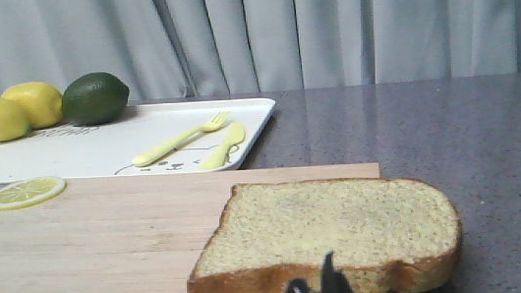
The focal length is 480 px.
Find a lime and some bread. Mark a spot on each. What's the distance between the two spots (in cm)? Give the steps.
Lime: pixel (94, 98), depth ~ 62.4 cm
Bread: pixel (392, 231), depth ~ 26.2 cm
Difference across the image ~ 34.6 cm
Depth difference = 62.4 - 26.2 = 36.2 cm
Total distance = sqrt(difference across the image**2 + depth difference**2) = sqrt(34.6**2 + 36.2**2) = 50.1 cm
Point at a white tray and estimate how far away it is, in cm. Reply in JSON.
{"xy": [67, 150], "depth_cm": 55.8}
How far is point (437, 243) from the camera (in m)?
0.248
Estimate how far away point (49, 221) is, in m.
0.357
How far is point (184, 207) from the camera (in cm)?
35.9
